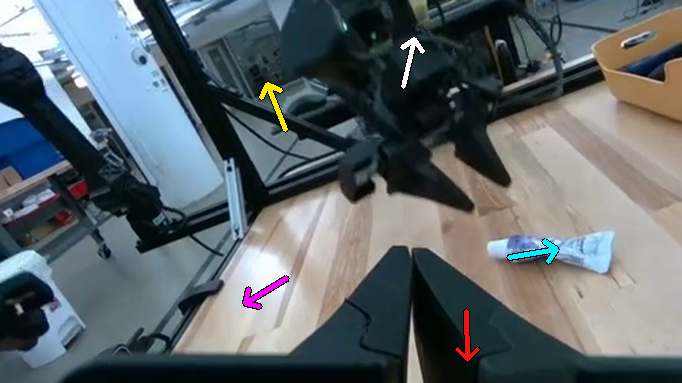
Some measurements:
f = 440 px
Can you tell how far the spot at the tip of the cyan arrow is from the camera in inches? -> That's 13.5 in.
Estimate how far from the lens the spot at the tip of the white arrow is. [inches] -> Roughly 14.2 in.
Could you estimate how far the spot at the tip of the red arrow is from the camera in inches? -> 2.4 in or so.
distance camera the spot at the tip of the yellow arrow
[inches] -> About 205.5 in from the camera.
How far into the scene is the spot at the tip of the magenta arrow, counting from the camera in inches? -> Approximately 20.6 in.
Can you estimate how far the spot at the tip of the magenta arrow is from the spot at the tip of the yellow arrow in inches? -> It comes to 195.0 in.
